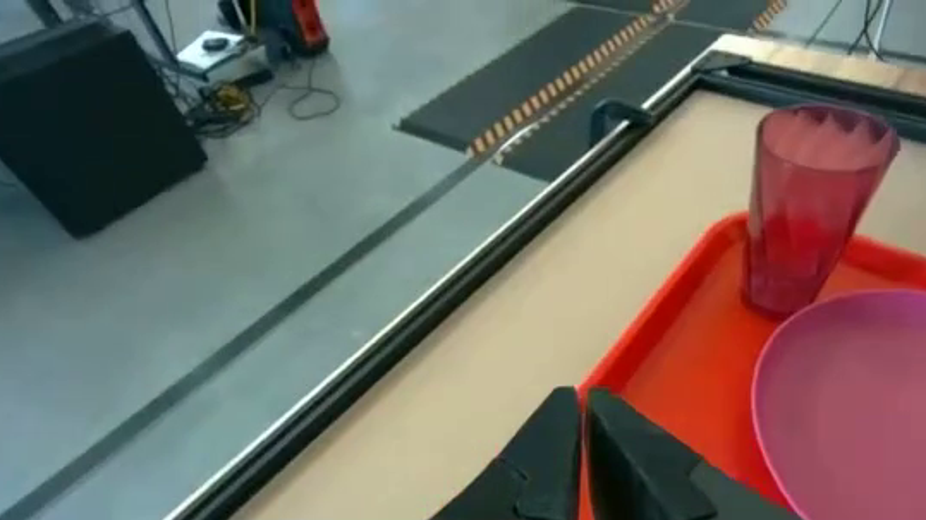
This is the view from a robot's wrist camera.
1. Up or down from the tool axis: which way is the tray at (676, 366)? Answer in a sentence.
It's down.
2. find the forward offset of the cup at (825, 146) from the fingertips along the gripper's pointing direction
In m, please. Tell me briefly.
0.335 m forward.
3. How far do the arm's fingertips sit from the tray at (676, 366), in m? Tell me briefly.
Roughly 0.379 m.
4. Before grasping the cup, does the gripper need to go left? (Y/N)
N
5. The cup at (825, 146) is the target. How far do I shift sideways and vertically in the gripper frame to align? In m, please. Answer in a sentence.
It's 0.209 m right and 0.032 m up in the gripper's frame.
